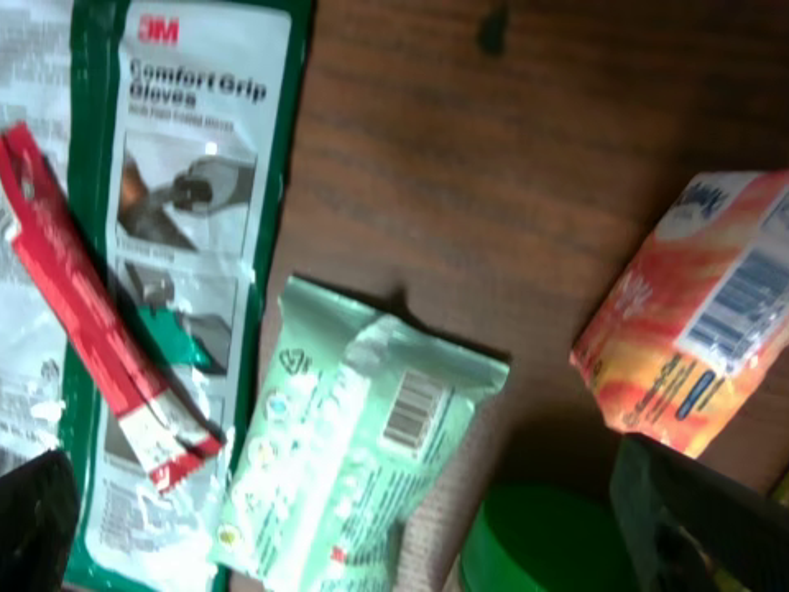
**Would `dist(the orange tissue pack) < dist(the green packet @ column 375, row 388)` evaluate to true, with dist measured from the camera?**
Yes.

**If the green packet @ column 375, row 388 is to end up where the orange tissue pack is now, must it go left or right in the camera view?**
Right.

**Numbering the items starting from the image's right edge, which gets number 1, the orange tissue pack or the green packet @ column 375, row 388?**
The orange tissue pack.

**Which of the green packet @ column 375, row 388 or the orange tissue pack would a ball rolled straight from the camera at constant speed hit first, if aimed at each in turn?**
The orange tissue pack.

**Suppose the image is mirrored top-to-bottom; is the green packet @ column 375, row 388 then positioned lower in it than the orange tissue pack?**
No.

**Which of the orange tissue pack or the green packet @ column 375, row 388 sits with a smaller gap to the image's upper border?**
The orange tissue pack.

